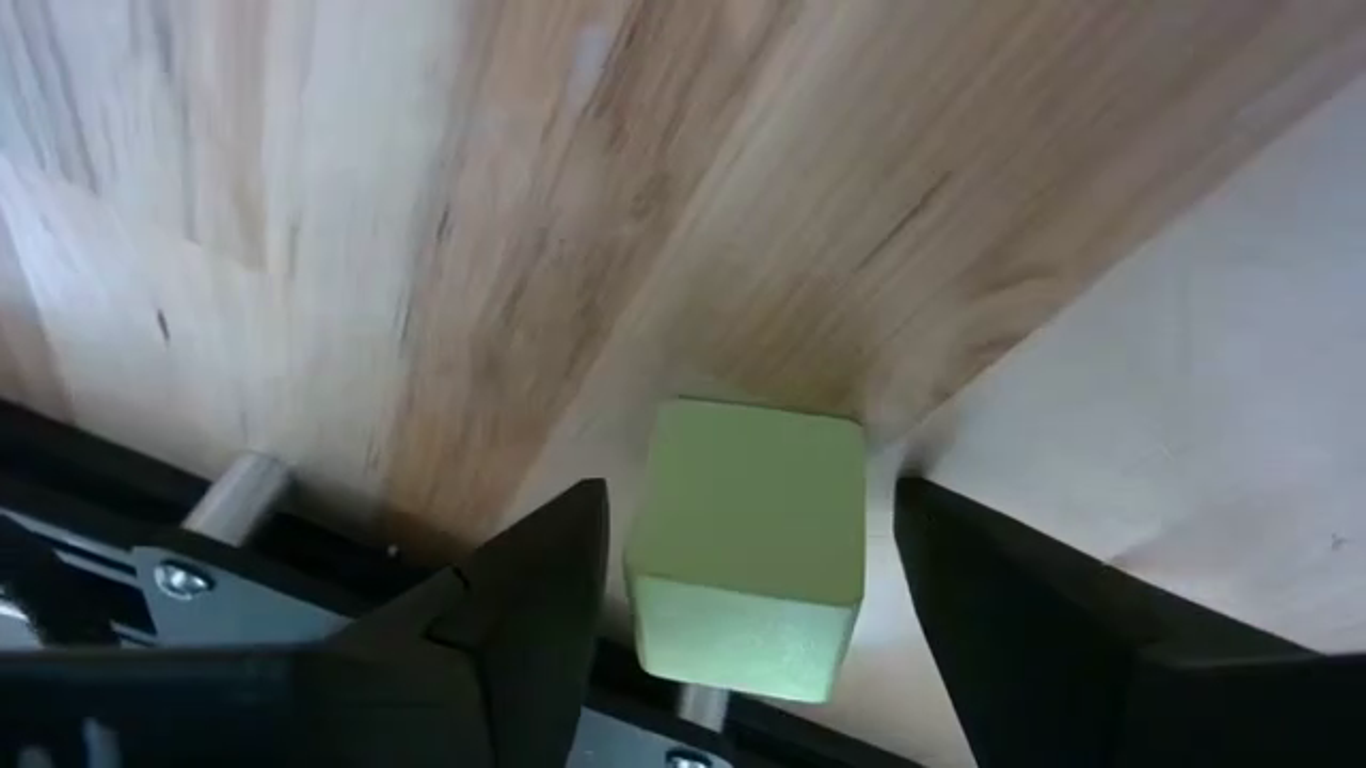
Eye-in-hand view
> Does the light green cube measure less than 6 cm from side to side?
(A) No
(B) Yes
B
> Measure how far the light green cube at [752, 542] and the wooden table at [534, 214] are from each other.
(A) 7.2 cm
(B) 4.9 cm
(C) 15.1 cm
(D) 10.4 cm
B
